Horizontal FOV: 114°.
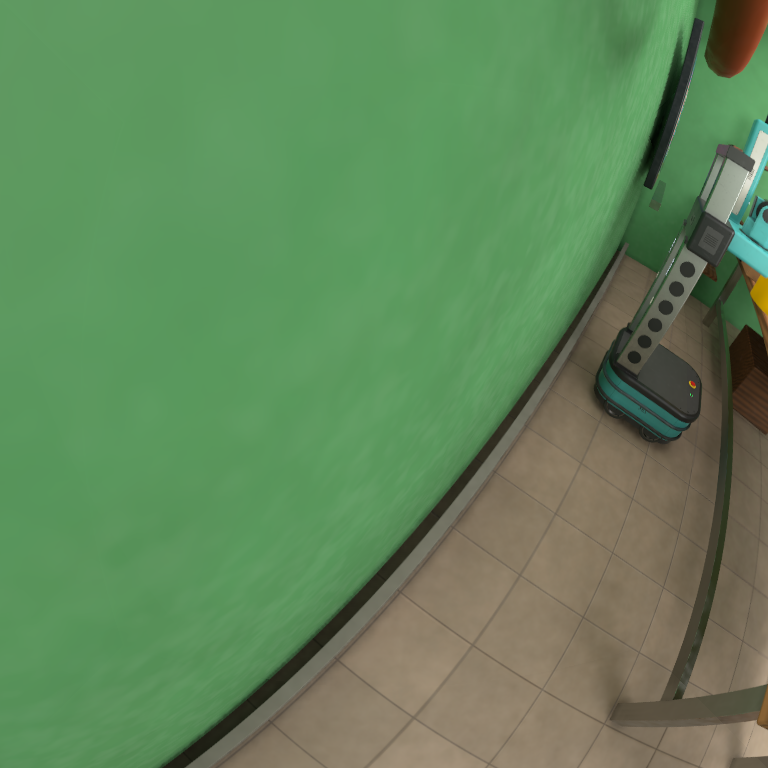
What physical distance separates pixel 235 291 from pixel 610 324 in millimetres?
2629

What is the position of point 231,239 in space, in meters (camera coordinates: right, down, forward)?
(-0.060, -0.057, 0.137)

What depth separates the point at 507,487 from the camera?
140.8 centimetres

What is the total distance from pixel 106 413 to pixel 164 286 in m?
0.057

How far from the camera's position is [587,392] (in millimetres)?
1793

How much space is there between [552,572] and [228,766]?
4.121 ft

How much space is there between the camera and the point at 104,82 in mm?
64

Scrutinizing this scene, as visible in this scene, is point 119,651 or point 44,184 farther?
point 119,651

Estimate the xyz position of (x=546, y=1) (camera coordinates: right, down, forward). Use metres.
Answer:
(0.128, -0.302, 0.178)

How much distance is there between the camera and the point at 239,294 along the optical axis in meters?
0.157

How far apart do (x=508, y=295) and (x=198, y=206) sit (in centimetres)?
48.4

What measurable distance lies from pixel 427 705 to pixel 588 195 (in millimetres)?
1398

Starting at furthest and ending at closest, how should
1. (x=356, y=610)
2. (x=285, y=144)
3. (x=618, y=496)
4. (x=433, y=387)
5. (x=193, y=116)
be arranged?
(x=618, y=496) → (x=356, y=610) → (x=433, y=387) → (x=285, y=144) → (x=193, y=116)

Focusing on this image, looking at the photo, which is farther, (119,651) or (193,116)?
(119,651)

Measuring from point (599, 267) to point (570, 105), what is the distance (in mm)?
2034

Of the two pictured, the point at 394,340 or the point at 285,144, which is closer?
the point at 285,144

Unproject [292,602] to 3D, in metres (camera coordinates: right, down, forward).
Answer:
(-0.144, 0.344, 0.530)

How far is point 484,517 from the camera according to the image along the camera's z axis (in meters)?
1.318

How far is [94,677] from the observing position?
191 mm

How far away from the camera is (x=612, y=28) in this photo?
0.970 ft

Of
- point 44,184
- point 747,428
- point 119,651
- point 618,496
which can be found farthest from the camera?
point 747,428

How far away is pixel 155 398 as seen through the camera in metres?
0.147

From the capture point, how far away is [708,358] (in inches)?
85.43
